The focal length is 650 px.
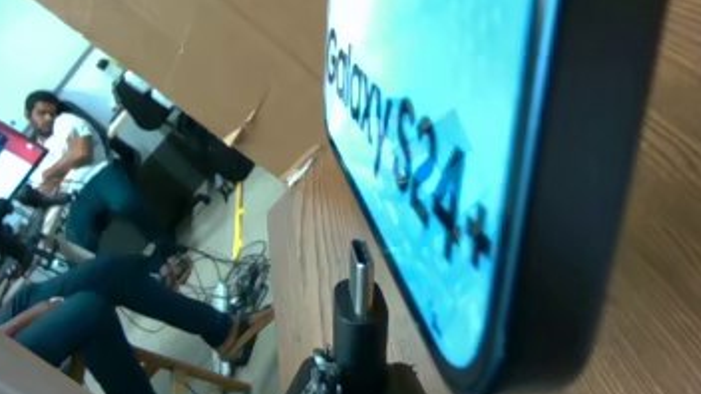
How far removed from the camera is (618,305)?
1.337 ft

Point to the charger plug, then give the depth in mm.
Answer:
(357, 313), 88 mm

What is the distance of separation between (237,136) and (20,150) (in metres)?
2.204

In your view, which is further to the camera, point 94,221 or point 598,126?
point 94,221

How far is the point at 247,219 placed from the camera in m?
3.315

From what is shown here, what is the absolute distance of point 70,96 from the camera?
146.37 inches

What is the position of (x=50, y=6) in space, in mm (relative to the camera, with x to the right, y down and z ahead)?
(-357, -228, 772)

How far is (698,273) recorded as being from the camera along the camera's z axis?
0.376m

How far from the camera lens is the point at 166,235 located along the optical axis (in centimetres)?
355.8

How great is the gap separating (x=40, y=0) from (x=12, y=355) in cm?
52.5

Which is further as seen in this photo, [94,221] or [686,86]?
[94,221]

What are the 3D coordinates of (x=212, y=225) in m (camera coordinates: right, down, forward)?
(-0.757, 0.154, 3.626)

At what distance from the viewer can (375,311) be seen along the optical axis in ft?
0.295

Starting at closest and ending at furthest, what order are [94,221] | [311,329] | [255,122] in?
[311,329]
[255,122]
[94,221]

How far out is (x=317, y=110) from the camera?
89.5 centimetres

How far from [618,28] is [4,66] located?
160.04 inches

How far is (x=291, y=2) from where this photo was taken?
816 mm

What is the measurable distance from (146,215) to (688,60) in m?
3.333
